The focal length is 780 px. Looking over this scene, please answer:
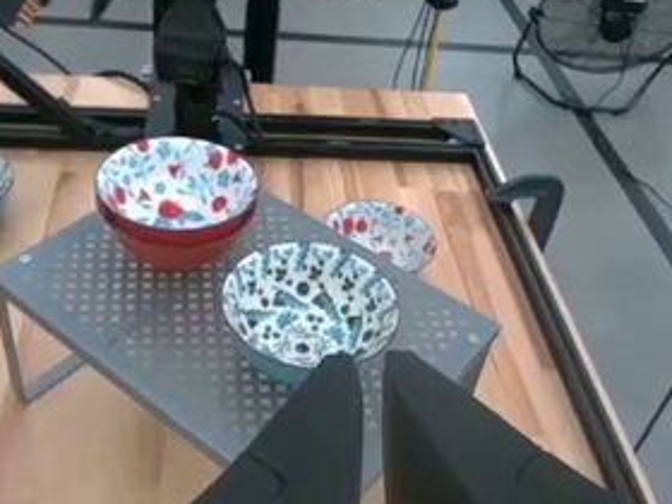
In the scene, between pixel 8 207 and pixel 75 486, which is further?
pixel 8 207

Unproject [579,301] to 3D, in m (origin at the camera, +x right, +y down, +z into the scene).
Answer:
(0.659, 0.134, 2.140)

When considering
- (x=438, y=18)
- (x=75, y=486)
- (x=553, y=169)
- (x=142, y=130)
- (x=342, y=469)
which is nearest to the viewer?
(x=342, y=469)

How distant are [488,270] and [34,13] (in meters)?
2.583

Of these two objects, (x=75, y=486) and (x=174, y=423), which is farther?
(x=75, y=486)

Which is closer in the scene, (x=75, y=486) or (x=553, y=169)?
(x=75, y=486)

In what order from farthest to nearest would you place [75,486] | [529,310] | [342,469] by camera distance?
[529,310], [75,486], [342,469]

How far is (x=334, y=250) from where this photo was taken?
562 millimetres

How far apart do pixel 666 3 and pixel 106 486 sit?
9.029 ft

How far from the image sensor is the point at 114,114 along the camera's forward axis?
0.988 meters

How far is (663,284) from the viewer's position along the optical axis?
2.235 metres

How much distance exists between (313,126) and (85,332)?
571 millimetres

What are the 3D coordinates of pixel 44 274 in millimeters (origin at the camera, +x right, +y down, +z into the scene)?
(-221, 17, 578)

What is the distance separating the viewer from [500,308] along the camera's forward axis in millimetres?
843

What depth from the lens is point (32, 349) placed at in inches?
28.05

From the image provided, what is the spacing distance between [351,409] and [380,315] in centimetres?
45.2

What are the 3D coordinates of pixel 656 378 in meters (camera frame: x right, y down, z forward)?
(0.792, 0.313, 1.956)

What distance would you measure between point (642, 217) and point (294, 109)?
1730 millimetres

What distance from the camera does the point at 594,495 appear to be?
68mm

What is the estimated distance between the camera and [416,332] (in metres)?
0.590

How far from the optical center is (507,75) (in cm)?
308.6

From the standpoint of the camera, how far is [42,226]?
83.9cm

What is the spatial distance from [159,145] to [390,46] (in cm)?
262.4
